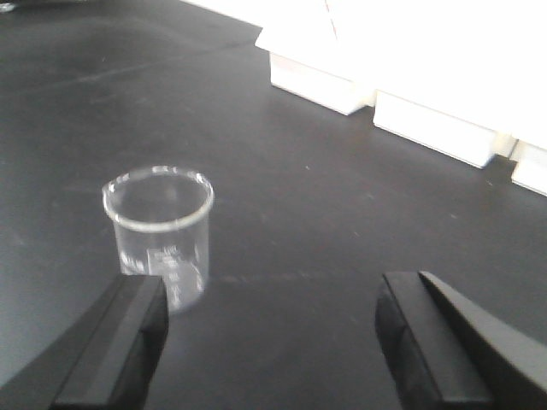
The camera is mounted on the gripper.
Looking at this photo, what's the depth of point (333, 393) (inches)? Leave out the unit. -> 9.0
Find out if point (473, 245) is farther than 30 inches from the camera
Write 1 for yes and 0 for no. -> 0
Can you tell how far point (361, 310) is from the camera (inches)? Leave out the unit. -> 10.9
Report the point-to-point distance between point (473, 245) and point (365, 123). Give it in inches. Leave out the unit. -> 8.2
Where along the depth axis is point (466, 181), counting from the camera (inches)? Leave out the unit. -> 16.0
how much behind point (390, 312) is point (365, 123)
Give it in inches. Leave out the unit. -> 15.5
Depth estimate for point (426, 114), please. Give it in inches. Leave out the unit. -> 17.5
